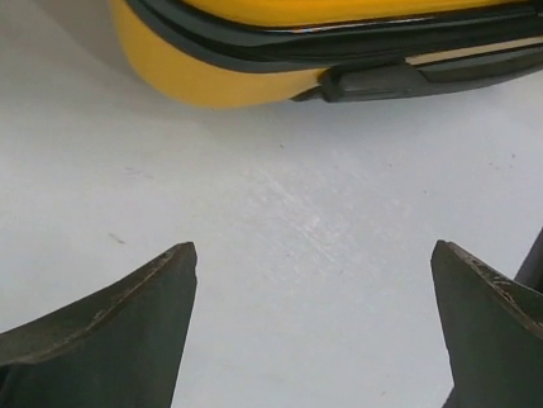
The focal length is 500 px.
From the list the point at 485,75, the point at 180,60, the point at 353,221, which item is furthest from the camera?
the point at 353,221

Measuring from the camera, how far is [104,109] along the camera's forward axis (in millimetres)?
296

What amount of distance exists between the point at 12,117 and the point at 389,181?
0.235m

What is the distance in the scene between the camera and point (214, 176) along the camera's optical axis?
1.010 ft

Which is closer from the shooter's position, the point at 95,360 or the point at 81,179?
the point at 95,360

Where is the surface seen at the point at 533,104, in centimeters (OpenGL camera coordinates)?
(22.0, 8.3, -39.1)

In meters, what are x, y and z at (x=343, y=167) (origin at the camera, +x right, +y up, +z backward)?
(0.050, 0.024, -0.334)

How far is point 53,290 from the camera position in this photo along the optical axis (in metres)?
0.273

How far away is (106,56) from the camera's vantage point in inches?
11.93

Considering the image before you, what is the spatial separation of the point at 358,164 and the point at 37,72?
20.4 centimetres

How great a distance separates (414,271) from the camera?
33.6cm

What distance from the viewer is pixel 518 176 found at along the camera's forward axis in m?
0.376

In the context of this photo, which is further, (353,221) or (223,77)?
(353,221)

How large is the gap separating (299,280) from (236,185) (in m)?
0.071

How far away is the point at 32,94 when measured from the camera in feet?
0.941

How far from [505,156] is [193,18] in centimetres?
29.4

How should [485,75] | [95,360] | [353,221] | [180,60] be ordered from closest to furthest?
1. [95,360]
2. [180,60]
3. [485,75]
4. [353,221]

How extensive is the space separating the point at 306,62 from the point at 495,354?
13.6 centimetres

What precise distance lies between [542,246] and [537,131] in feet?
0.315

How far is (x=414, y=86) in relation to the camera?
0.809ft

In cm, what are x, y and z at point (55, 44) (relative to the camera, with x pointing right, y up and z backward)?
(-12.4, 9.2, -29.5)

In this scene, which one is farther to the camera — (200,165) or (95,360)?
(200,165)

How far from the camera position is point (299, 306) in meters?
0.309
